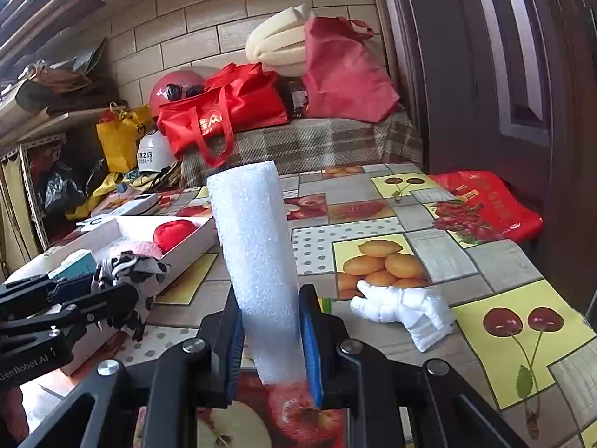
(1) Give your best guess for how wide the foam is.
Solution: 0.023 m, roughly.
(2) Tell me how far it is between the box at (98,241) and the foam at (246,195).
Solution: It's about 0.507 m.
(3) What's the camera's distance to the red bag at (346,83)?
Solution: It's 0.700 m away.
